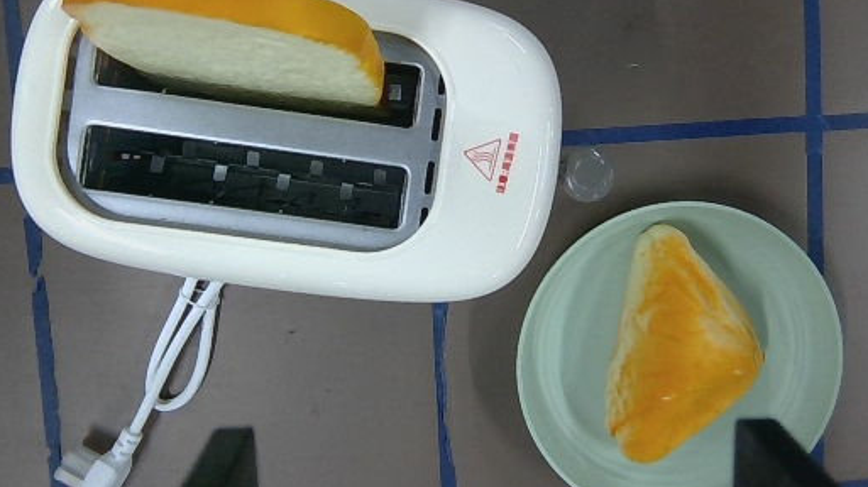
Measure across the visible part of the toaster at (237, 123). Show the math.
Physical size: about 21.8 cm
Edges: (16, 92), (557, 169)
Size in the image = sqrt((557 - 16)^2 + (169 - 92)^2) = 546 px
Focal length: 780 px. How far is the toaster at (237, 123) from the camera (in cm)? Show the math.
Distance from the camera = focal length * physical size / size in the image = 780 * 21.8 / 546 = 31.1 cm
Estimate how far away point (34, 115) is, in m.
0.31
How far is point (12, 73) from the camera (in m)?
0.47
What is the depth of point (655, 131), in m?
0.48
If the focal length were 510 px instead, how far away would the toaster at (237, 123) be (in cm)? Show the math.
Distance from the camera = focal length * physical size / size in the image = 510 * 21.8 / 546 = 20.4 cm
